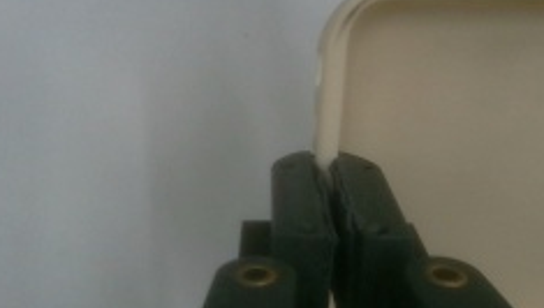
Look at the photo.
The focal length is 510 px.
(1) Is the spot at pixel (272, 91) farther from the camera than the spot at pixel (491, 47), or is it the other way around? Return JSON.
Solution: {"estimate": "spot at pixel (272, 91)"}
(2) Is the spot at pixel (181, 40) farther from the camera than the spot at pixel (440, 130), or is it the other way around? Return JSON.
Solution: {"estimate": "spot at pixel (181, 40)"}
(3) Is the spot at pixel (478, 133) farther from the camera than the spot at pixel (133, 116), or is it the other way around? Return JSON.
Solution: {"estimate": "spot at pixel (133, 116)"}
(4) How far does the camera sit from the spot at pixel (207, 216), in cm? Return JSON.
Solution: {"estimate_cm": 18.3}
